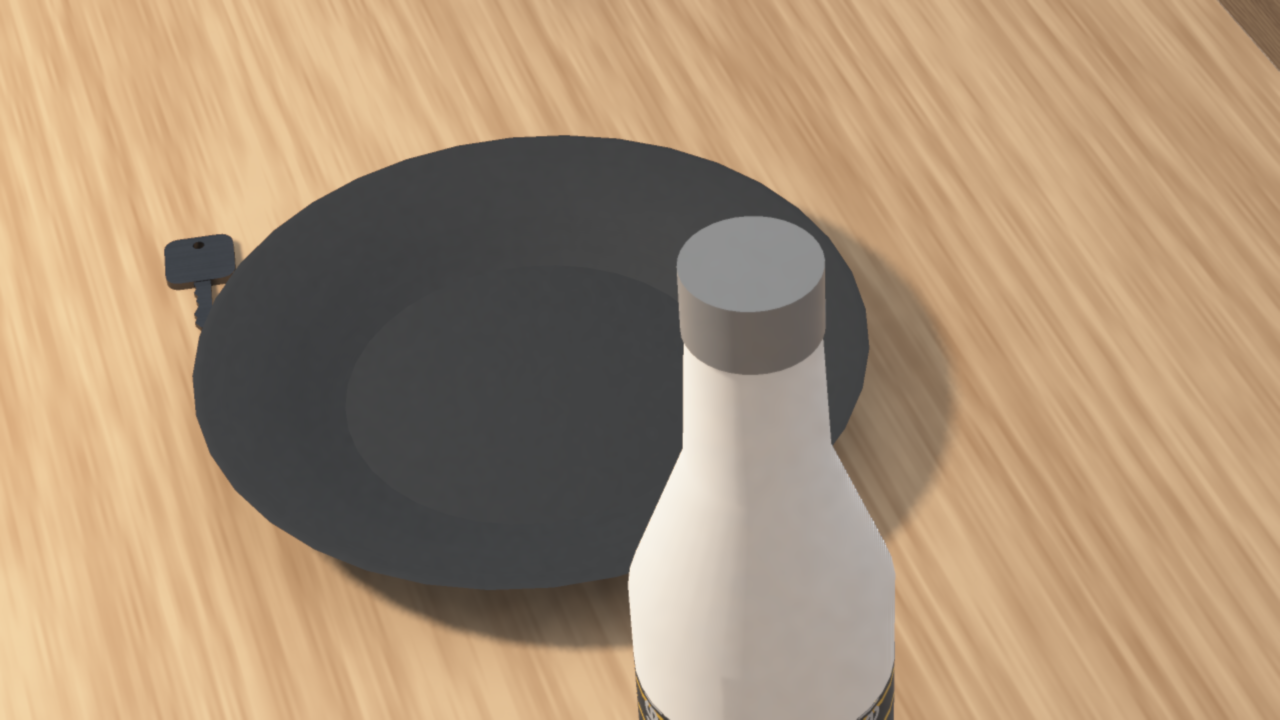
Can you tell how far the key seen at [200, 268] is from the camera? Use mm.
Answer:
934 mm
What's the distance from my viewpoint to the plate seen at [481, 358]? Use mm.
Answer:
892 mm
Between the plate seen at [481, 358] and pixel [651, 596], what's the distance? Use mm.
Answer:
284 mm
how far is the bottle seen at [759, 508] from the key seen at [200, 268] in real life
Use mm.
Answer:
387 mm
